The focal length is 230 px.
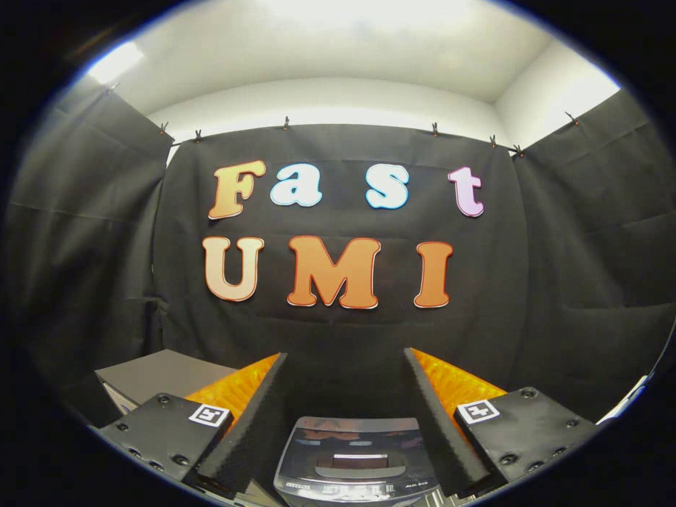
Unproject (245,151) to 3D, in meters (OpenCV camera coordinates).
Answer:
(-0.490, -0.613, 1.044)

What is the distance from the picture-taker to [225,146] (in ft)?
3.389

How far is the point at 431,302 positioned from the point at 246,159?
1178 millimetres

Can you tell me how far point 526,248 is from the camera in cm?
94.5

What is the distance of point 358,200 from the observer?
3.275 feet

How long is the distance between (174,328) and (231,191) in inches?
33.15

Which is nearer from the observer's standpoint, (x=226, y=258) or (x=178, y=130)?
(x=226, y=258)

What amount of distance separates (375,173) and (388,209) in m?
0.216

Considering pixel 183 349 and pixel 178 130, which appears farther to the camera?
pixel 178 130

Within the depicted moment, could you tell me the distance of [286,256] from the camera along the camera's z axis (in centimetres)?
95.1

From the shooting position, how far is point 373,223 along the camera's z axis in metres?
0.971

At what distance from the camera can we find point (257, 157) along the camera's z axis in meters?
1.044

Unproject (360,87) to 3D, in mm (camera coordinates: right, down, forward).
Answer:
(141, -1319, 1201)

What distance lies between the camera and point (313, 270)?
93.9 cm

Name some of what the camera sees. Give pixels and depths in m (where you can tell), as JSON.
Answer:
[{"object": "black cloth booth wall", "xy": [341, 338], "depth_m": 0.914}, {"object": "glossy dark lid", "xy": [356, 466]}]

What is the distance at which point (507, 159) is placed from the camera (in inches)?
41.84

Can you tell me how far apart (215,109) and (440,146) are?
1525 millimetres
